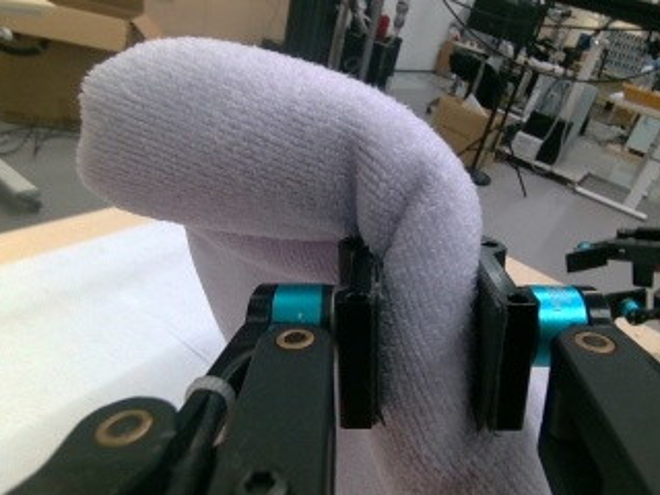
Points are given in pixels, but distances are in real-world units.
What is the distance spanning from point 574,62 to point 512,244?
2.199 meters

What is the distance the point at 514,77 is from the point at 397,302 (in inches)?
145.81

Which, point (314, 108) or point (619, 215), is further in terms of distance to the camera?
point (619, 215)

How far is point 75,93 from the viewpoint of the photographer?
2.064m

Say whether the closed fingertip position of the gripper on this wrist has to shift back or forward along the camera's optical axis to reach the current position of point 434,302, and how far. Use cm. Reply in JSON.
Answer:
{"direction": "back", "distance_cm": 2.9}

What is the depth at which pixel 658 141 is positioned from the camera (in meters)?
2.765

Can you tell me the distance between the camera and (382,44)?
12.708ft

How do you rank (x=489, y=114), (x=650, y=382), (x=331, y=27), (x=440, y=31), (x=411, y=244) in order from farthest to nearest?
(x=440, y=31) → (x=331, y=27) → (x=489, y=114) → (x=411, y=244) → (x=650, y=382)

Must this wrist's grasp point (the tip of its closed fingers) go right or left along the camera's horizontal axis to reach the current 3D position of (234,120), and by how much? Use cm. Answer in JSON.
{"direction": "left", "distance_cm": 3.9}

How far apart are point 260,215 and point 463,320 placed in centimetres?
4.7

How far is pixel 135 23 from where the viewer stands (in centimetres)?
200.8

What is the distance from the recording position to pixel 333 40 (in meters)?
3.509

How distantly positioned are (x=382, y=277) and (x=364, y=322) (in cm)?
1.3

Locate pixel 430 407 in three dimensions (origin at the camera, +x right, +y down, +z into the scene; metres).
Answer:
(0.019, 0.030, 0.083)

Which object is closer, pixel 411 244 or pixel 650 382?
pixel 650 382

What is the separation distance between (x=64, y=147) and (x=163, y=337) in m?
1.995

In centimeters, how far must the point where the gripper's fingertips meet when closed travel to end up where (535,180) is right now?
333.1

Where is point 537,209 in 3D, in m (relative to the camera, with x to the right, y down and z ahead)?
(1.253, -0.231, 2.592)

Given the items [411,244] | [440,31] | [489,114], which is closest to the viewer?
[411,244]

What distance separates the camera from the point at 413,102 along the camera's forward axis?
4.028 metres

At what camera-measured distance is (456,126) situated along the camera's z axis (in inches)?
115.05

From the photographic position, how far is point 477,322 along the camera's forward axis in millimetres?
85

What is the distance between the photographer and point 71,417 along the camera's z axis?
0.275 meters

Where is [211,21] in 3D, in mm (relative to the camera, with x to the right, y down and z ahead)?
(-712, -1373, 2789)

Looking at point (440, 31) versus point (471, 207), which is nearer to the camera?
point (471, 207)

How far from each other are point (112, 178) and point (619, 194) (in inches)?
150.77

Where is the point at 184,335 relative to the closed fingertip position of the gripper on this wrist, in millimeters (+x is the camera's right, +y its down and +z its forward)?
(-128, 58, 234)
